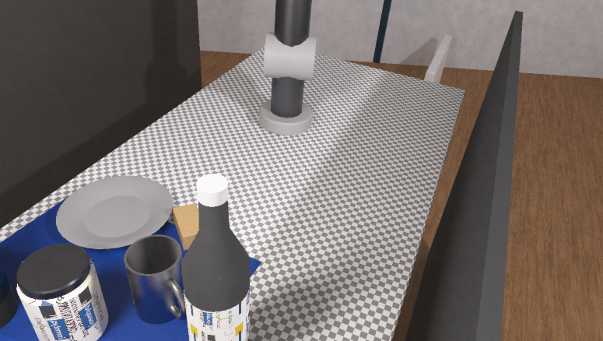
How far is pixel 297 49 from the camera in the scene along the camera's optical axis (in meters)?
0.98

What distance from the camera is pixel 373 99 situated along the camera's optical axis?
127.2 centimetres

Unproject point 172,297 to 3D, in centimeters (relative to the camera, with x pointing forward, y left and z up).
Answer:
(62.7, 18.0, -17.5)

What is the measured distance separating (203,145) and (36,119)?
17.91 inches

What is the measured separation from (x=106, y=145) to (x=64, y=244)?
0.87m

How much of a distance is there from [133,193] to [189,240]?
18.4cm

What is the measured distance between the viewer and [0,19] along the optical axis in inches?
37.90

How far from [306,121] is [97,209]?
1.638 ft

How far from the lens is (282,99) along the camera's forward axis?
1.05m

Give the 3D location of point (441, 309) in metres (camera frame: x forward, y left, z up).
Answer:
(0.711, -0.221, -0.219)

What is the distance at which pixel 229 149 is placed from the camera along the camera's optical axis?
1.01m

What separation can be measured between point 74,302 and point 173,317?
14.7 cm

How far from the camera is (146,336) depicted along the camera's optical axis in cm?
63.0

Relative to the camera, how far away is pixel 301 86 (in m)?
1.05

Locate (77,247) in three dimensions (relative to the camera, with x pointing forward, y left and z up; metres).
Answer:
(0.583, 0.289, -0.100)

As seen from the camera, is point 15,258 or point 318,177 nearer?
point 15,258

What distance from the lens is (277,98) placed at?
1.06 meters

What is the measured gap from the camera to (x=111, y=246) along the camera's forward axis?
73.2 cm

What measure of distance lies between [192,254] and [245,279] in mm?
65
